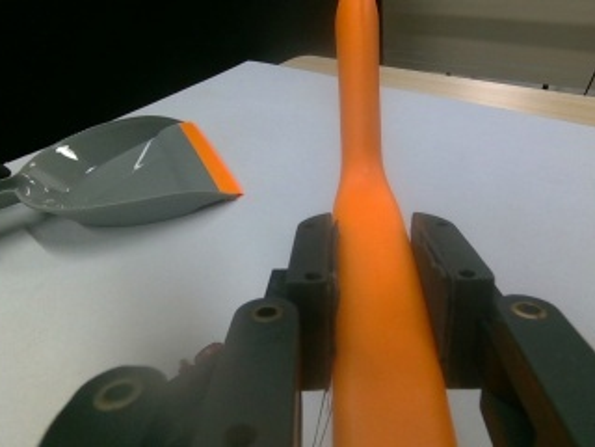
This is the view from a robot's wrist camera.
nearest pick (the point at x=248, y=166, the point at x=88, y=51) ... The point at x=248, y=166.
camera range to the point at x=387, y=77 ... 50.1 cm.
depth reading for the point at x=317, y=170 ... 32.2 cm.
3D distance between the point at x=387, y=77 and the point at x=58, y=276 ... 41.3 cm.
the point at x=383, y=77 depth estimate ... 50.4 cm.
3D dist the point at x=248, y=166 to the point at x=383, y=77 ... 25.5 cm.
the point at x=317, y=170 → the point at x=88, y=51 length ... 68.7 cm.
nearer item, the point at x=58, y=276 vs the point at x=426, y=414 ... The point at x=426, y=414.
